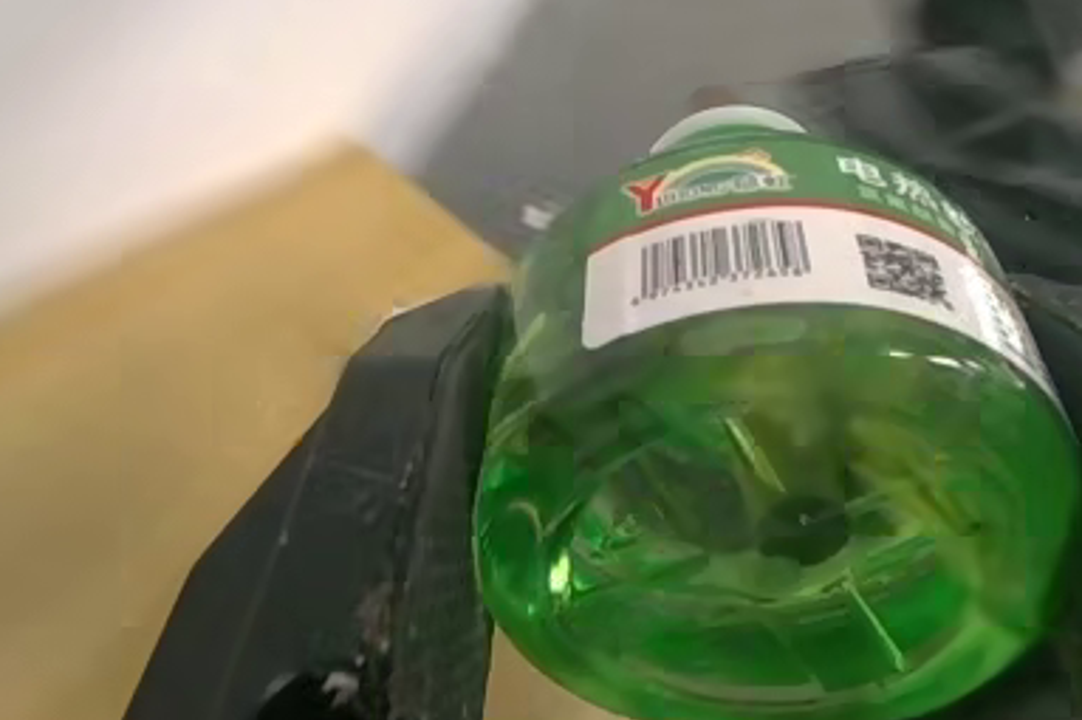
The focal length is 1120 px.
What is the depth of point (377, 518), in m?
0.07
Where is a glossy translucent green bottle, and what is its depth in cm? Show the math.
Pixel: (778, 458)
Edge pixels: (495, 382), (1080, 480)
Size in pixels = sqrt((1080 - 495)^2 + (480 - 382)^2) = 593 px
True size ≈ 4.2 cm
Distance from the camera = focal length * true size / size in pixels = 1120 * 4.2 / 593 = 7.9 cm
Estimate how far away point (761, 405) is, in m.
0.07
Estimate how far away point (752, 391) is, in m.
0.07
